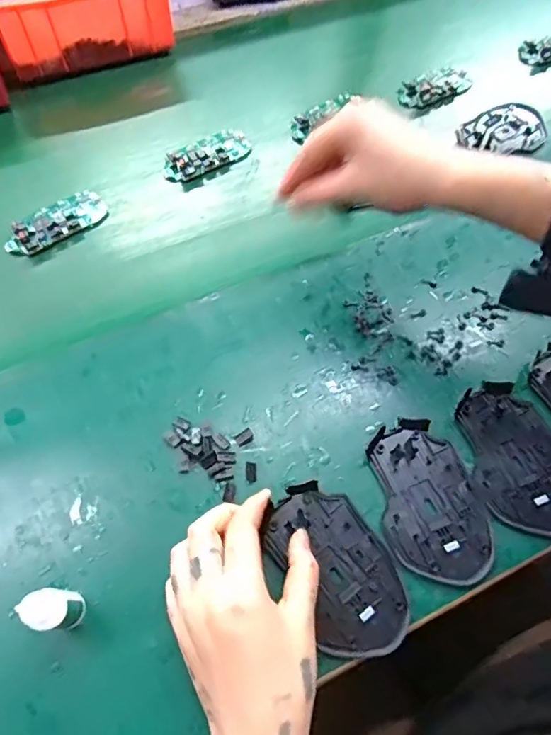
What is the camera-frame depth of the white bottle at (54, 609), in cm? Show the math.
Opposite edges: (15, 613), (86, 605)
Actual size across the line of sight ≈ 4.3 cm
Apparent size = √((86 − 15)² + (613 − 605)²) = 71 px
Focal length ≈ 500 px
Depth = focal length × actual size / apparent size = 500 × 4.3 / 71 = 30.3 cm
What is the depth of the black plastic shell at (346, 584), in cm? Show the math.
Opposite edges: (289, 486), (385, 654)
Actual size across the line of sight ≈ 13.1 cm
Apparent size = √((385 − 289)² + (654 − 486)²) = 193 px
Depth = focal length × actual size / apparent size = 500 × 13.1 / 193 = 33.9 cm
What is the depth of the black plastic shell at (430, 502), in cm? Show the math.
Opposite edges: (384, 427), (464, 587)
Actual size across the line of sight ≈ 13.0 cm
Apparent size = √((464 − 384)² + (587 − 427)²) = 179 px
Depth = focal length × actual size / apparent size = 500 × 13.0 / 179 = 36.3 cm
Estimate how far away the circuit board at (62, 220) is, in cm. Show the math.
Opposite edges: (4, 249), (104, 201)
Actual size across the line of sight ≈ 10.7 cm
Apparent size = √((104 − 4)² + (249 − 201)²) = 111 px
Depth = focal length × actual size / apparent size = 500 × 10.7 / 111 = 48.2 cm
